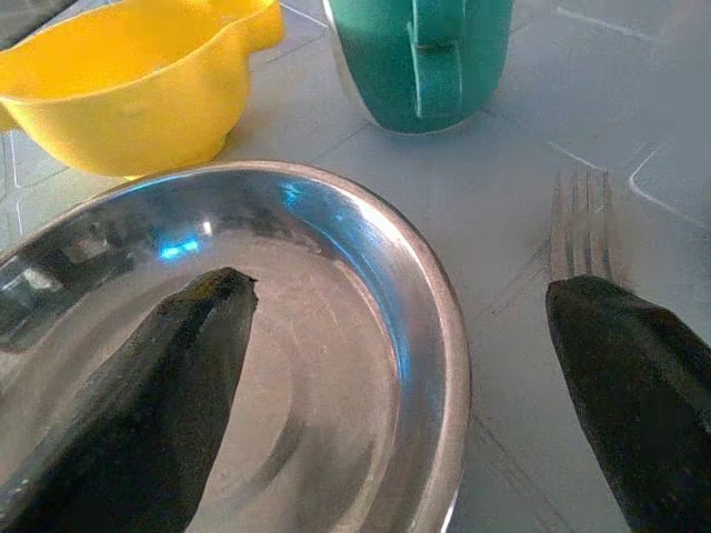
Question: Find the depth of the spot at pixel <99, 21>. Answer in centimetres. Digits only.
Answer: 22.2

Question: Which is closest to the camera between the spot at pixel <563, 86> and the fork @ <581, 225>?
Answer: fork @ <581, 225>

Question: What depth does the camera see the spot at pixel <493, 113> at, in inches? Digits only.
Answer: 8.6

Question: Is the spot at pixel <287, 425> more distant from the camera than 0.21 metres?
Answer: no

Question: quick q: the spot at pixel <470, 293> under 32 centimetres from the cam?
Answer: yes

